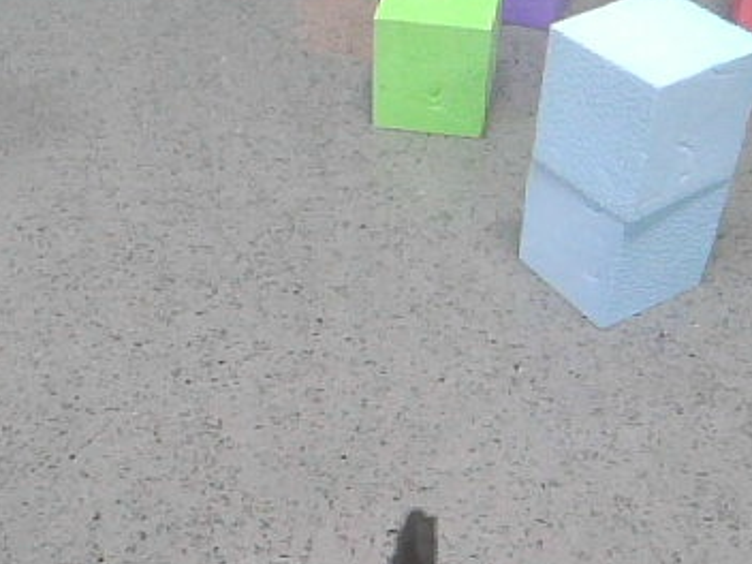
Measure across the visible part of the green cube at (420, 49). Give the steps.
Real size ≈ 6.2 cm
Opposite edges: (374, 45), (495, 57)
Size in pixels = √((495 - 374)² + (57 - 45)²) = 122 px
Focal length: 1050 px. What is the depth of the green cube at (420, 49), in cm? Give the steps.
Depth = focal length · real size / size in pixels = 1050 · 6.2 / 122 = 53.4 cm
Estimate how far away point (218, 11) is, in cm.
66.1
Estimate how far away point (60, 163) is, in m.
0.544
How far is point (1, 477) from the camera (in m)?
0.399
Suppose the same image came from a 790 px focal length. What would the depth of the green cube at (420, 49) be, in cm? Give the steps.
Depth = focal length · real size / size in pixels = 790 · 6.2 / 122 = 40.1 cm
